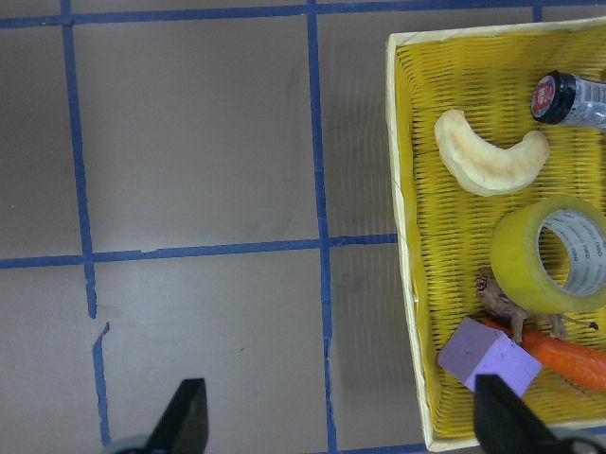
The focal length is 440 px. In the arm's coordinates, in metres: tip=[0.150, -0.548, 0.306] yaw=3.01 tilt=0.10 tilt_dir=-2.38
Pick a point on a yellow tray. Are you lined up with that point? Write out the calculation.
Yellow tray: at (483, 71)
Going straight down, the gripper lands at: (301, 275)
Gap right in the image ≈ 0.186 m
Gap up in the image ≈ 0.202 m
Image right, in the arm's axes = (cos(yaw), sin(yaw)) = (cos(3.01), sin(3.01)) = (-0.991, 0.131)
Image up, in the arm's axes = (-sin(yaw), cos(yaw)) = (-0.131, -0.991)
Move = gap right · image right + gap up · image up = 0.186 · (-0.991, 0.131) + 0.202 · (-0.131, -0.991) = (-0.211, -0.176) m
Target = tip + move = (0.150, -0.548) + (-0.211, -0.176) = (-0.061, -0.724) m
Distance to move = √((-0.211)² + (-0.176)²) = 0.275 m
Lined up (within 0.02 m)? 0.275 ≥ 0.02, so no
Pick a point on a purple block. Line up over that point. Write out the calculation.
Purple block: at (478, 349)
Going straight down, the gripper lands at: (301, 275)
Gap right in the image ≈ 0.162 m
Gap up in the image ≈ -0.068 m
Image right, in the arm's axes = (cos(yaw), sin(yaw)) = (cos(3.01), sin(3.01)) = (-0.991, 0.131)
Image up, in the arm's axes = (-sin(yaw), cos(yaw)) = (-0.131, -0.991)
Move = gap right · image right + gap up · image up = 0.162 · (-0.991, 0.131) + (-0.068) · (-0.131, -0.991) = (-0.152, 0.089) m
Target = tip + move = (0.150, -0.548) + (-0.152, 0.089) = (-0.002, -0.459) m
Distance to move = √((-0.152)² + 0.089²) = 0.176 m
Lined up to begin with (within 0.02 m)? 0.176 ≥ 0.02, so no
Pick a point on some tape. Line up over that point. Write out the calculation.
Tape: at (578, 222)
Going straight down, the gripper lands at: (301, 275)
Gap right in the image ≈ 0.267 m
Gap up in the image ≈ 0.048 m
Image right, in the arm's axes = (cos(yaw), sin(yaw)) = (cos(3.01), sin(3.01)) = (-0.991, 0.131)
Image up, in the arm's axes = (-sin(yaw), cos(yaw)) = (-0.131, -0.991)
Move = gap right · image right + gap up · image up = 0.267 · (-0.991, 0.131) + 0.048 · (-0.131, -0.991) = (-0.271, -0.013) m
Target = tip + move = (0.150, -0.548) + (-0.271, -0.013) = (-0.121, -0.561) m
Distance to move = √((-0.271)² + (-0.013)²) = 0.271 m
Lined up to begin with (within 0.02 m)? 0.271 ≥ 0.02, so no
